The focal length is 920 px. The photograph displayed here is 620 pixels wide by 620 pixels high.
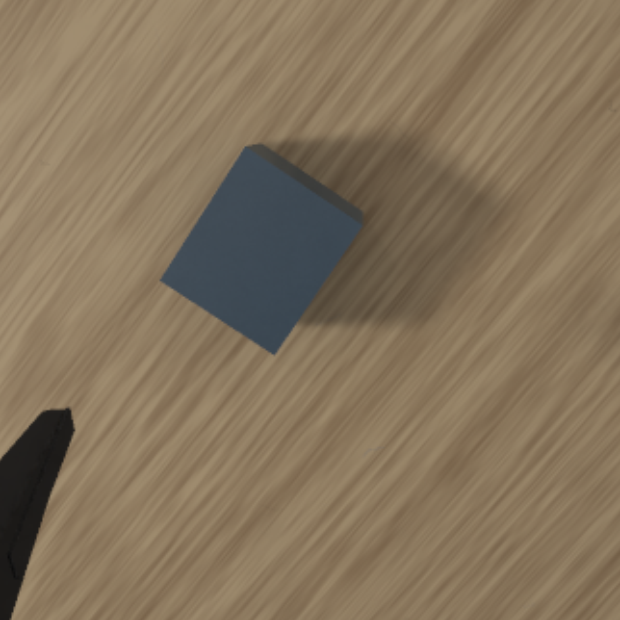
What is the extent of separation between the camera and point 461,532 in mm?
260

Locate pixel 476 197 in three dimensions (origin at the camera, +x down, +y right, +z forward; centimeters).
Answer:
(-3.0, 4.4, 24.1)

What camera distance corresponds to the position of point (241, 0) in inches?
9.25

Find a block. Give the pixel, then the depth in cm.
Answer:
[264,247], 21.4 cm

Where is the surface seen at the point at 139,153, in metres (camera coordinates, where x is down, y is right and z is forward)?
(-0.041, -0.045, 0.244)

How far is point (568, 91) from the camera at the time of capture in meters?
0.23

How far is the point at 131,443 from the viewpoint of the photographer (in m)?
0.26

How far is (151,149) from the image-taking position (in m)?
0.24

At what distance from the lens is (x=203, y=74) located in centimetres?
23.9

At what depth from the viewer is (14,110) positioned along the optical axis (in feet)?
0.80

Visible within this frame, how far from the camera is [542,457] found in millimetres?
254
